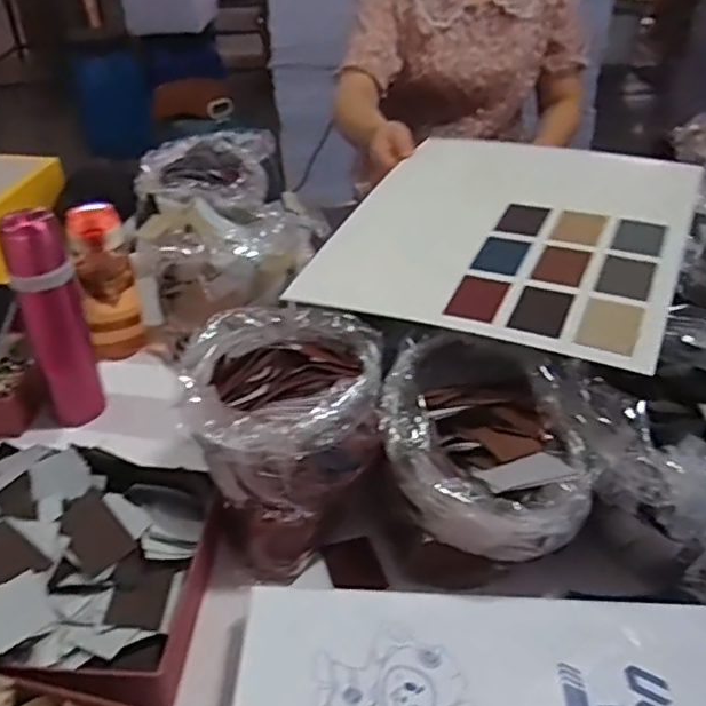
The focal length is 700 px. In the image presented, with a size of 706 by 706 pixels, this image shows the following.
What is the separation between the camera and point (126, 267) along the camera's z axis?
0.867m

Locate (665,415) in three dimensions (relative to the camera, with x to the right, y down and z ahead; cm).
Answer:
(28.7, 5.8, 67.0)

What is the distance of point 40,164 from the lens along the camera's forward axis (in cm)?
117.0

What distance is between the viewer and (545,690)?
0.506m

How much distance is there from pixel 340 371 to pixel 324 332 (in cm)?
6.0

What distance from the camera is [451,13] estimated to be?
4.429ft

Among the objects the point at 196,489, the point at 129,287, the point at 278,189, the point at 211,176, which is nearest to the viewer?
the point at 196,489

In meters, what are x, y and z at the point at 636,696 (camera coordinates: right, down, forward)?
(0.197, 0.239, 0.503)

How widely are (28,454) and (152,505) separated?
0.135 meters

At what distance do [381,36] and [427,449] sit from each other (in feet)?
3.181

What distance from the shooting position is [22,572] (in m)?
0.559

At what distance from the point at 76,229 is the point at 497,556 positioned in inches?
23.20

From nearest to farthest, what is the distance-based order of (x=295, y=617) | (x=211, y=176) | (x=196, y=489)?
1. (x=295, y=617)
2. (x=196, y=489)
3. (x=211, y=176)

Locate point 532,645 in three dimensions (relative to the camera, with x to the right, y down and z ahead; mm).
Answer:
(133, 219, 535)

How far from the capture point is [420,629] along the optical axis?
54.3cm

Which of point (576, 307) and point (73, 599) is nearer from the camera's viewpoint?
point (73, 599)

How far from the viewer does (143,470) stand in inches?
25.99

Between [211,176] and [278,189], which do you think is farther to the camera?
[278,189]

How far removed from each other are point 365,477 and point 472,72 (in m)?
0.968

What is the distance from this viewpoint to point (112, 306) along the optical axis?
0.869m

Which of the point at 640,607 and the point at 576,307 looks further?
the point at 576,307

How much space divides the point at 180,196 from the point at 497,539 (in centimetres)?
64.3

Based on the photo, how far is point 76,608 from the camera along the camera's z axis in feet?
1.839
